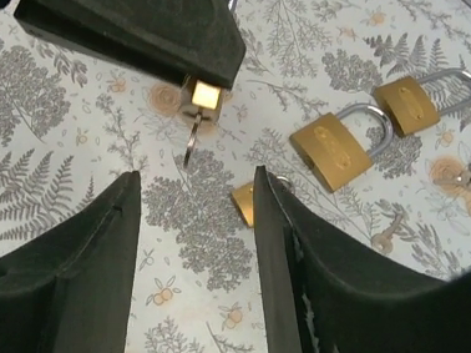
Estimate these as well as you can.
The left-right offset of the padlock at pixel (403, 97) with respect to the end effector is 20 cm right.
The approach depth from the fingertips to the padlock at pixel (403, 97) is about 25 cm.
